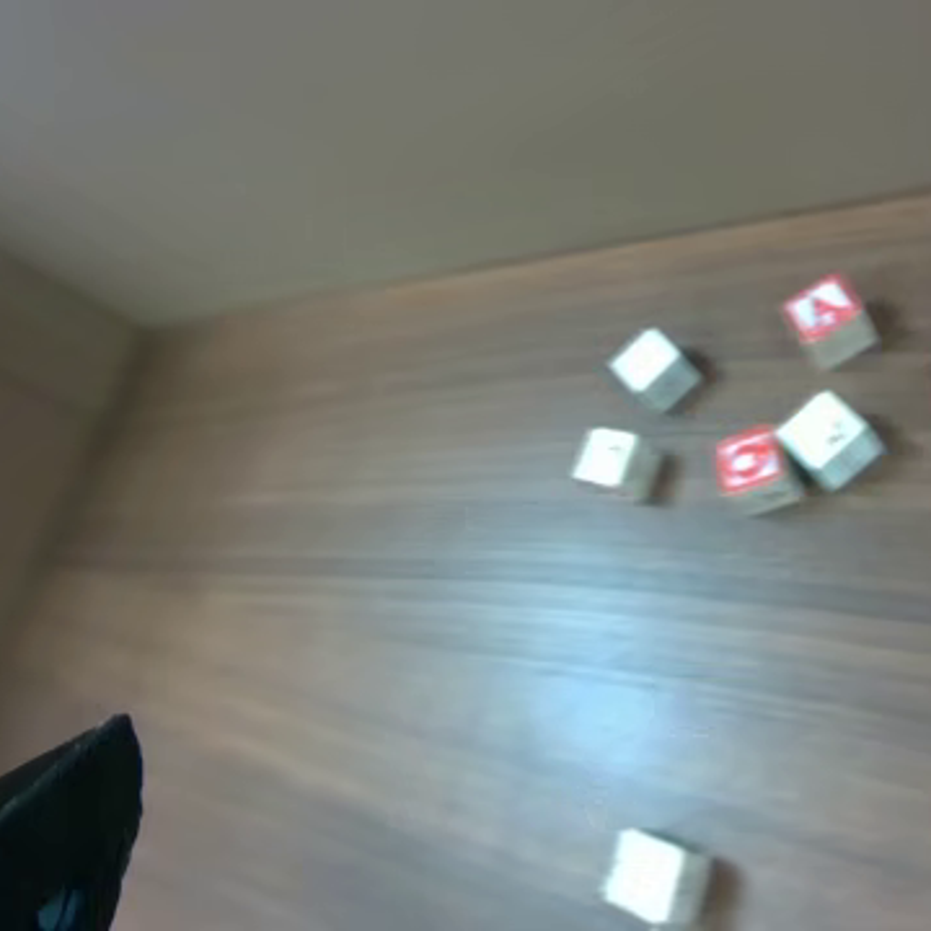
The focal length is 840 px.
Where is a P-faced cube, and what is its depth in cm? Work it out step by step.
Location: (761, 487)
Edges: (734, 434), (771, 509)
Size in pixels = √((771 − 734)² + (509 − 434)²) = 84 px
Actual size ≈ 4.1 cm
Depth = focal length × actual size ÷ size in pixels = 840 × 4.1 ÷ 84 = 41.0 cm
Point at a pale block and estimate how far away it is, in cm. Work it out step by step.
Location: (828, 438)
Edges: (800, 411), (860, 471)
Size in pixels = √((860 − 800)² + (471 − 411)²) = 85 px
Actual size ≈ 4.1 cm
Depth = focal length × actual size ÷ size in pixels = 840 × 4.1 ÷ 85 = 40.5 cm
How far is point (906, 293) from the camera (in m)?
0.429
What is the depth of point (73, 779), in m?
0.082
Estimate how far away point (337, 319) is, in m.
0.724
